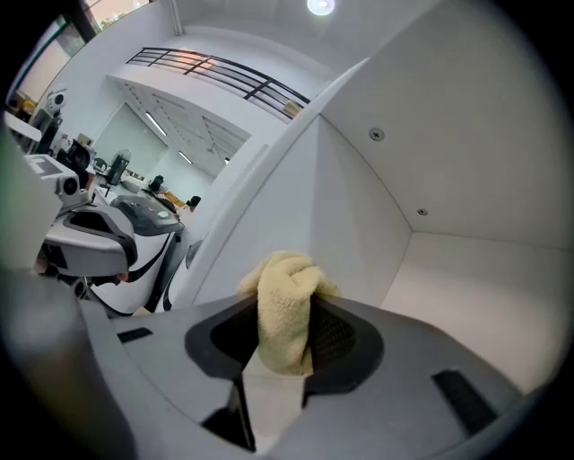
> Who's closer to the camera, the spot at (x=392, y=260) or the spot at (x=213, y=117)?
the spot at (x=392, y=260)
> How far are the spot at (x=401, y=305) and the spot at (x=321, y=296) from each other?
approx. 17.4 centimeters
> Which lies at a shorter distance from the camera: the spot at (x=193, y=119) or the spot at (x=401, y=305)?
the spot at (x=401, y=305)
> Find the real distance, not the image one, between the spot at (x=193, y=119) and the spot at (x=342, y=221).
approx. 330.5 centimeters
